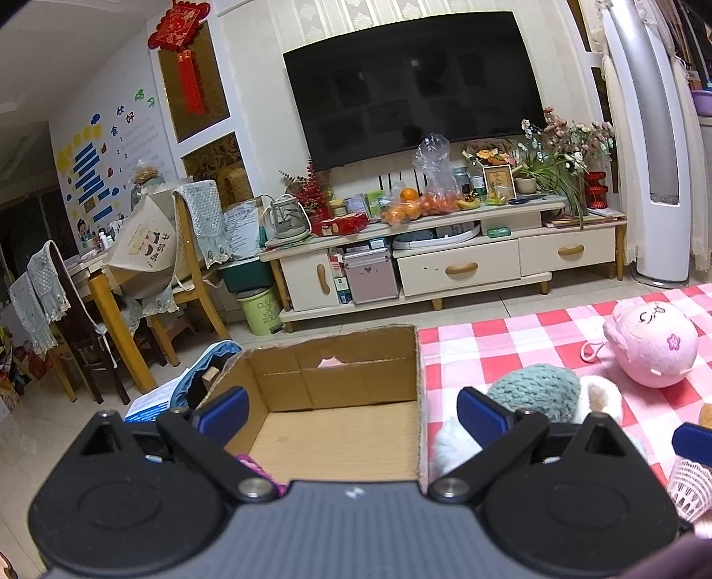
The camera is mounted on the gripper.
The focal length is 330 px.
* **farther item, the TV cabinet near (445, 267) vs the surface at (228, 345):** TV cabinet near (445, 267)
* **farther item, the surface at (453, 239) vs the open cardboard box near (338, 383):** surface at (453, 239)
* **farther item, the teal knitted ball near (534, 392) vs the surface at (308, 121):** surface at (308, 121)
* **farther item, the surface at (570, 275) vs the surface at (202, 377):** surface at (570, 275)
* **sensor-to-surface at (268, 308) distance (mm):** 1443
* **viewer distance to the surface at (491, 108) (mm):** 1107
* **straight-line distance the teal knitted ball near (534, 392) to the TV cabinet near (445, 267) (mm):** 1035
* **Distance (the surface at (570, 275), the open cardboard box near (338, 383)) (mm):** 1302
